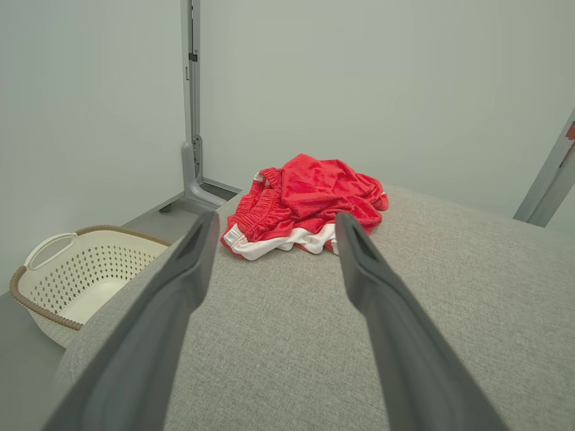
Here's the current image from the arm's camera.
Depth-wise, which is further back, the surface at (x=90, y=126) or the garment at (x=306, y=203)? The surface at (x=90, y=126) is farther.
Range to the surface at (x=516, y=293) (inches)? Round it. About 12 inches.
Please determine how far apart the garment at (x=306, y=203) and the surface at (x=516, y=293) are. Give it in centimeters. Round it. The distance is about 23 centimeters.
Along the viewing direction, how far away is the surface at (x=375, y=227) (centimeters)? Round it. I'd say 39 centimeters.
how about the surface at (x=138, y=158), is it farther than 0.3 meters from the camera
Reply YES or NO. YES
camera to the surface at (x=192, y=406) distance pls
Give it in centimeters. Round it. It's about 20 centimeters away.
